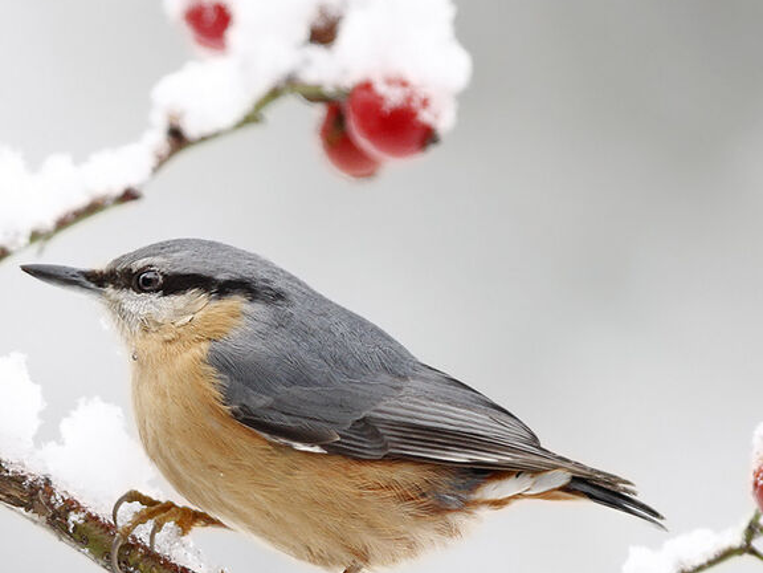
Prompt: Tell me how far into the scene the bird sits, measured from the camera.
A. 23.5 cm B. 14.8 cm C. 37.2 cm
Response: C. 37.2 cm

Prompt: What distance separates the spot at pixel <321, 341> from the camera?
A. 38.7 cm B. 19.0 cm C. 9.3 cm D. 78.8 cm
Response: A. 38.7 cm

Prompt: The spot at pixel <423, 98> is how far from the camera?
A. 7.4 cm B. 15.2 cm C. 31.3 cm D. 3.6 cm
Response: C. 31.3 cm

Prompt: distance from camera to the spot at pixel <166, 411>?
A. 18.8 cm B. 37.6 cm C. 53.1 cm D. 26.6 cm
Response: B. 37.6 cm

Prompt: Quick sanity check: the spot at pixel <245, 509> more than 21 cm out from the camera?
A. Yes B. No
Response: A. Yes

